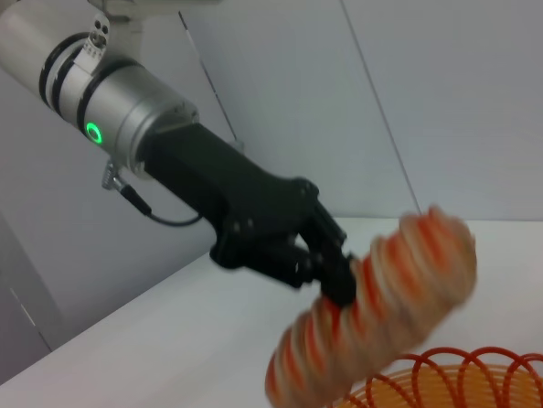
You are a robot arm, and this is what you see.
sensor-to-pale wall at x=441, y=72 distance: 574mm
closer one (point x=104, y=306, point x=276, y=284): point x=276, y=284
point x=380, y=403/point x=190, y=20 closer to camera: point x=380, y=403
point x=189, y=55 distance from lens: 1012mm
